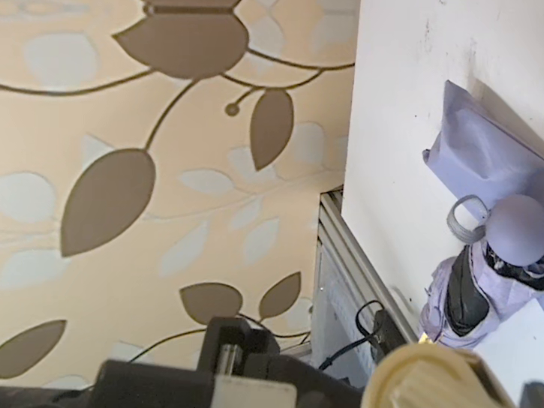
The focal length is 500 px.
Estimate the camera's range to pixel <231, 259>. roughly 0.789m
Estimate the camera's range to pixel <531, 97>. roughly 0.300m
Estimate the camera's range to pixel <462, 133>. roughly 0.348m
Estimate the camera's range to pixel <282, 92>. roughly 0.664m
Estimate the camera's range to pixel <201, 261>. roughly 0.777m
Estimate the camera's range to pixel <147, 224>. roughly 0.722m
